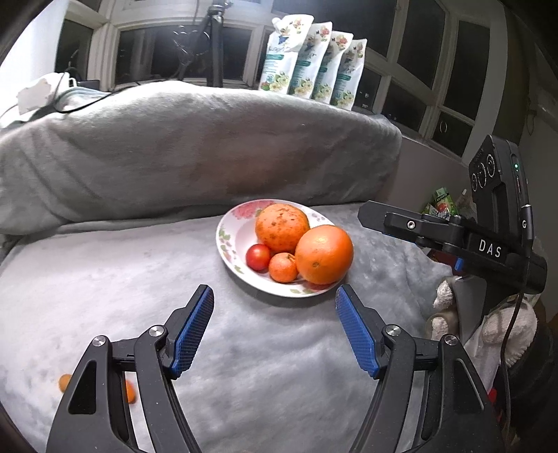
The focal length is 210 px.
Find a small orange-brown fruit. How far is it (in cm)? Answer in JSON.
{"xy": [281, 225], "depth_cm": 25.8}
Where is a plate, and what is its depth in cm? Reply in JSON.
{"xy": [235, 236], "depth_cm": 28.5}
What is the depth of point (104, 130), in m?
0.179
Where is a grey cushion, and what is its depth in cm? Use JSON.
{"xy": [274, 379], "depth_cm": 16.3}
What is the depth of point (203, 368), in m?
0.161
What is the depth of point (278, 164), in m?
0.324
